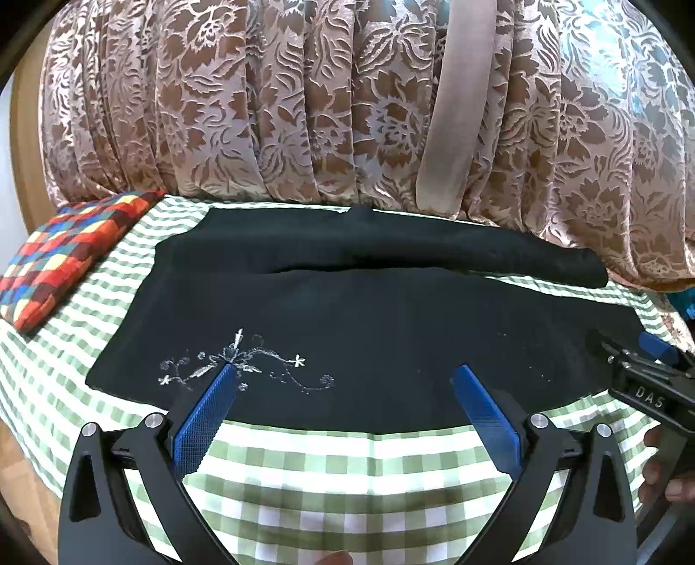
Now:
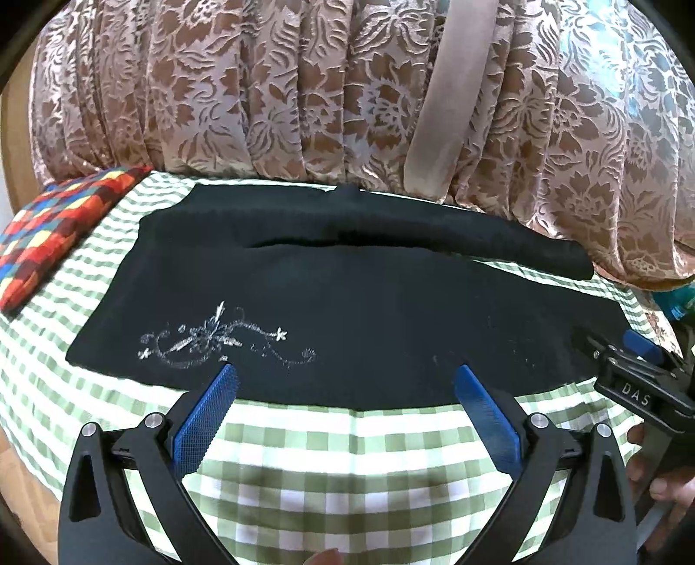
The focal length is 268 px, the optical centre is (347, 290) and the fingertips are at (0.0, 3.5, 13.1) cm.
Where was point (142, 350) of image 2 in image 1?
[163, 377]
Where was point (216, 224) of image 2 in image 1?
[232, 250]
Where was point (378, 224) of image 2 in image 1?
[392, 245]
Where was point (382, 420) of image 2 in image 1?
[399, 443]
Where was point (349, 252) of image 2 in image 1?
[364, 275]
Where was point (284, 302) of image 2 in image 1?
[300, 327]
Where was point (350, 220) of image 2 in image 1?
[364, 242]
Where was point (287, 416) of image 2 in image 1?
[306, 441]
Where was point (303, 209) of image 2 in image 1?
[318, 232]
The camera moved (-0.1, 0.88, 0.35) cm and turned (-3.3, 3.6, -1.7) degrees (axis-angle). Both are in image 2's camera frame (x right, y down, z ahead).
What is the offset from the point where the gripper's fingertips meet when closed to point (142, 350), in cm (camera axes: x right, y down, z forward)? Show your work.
Match in image 1: (163, 377)
Lens distortion: too large to triangulate
Depth by eye ~ 17.9 cm
Right of the camera ~ -17.9 cm
Down from the camera ~ 5.3 cm
From the fingertips = (right, down, depth) - fingertips = (-17.9, 5.3, 17.9) - (0.0, 3.5, 13.1) = (-17.9, 1.8, 4.8) cm
Between the fingers? no
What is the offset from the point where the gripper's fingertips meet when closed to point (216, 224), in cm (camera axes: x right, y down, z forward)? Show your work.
Match in image 1: (232, 250)
Lens distortion: too large to triangulate
Depth by eye ~ 29.8 cm
Right of the camera ~ -16.3 cm
Down from the camera ~ -8.2 cm
From the fingertips = (right, down, depth) - fingertips = (-16.3, -8.2, 29.8) - (0.0, 3.5, 13.1) = (-16.3, -11.7, 16.7) cm
Between the fingers? no
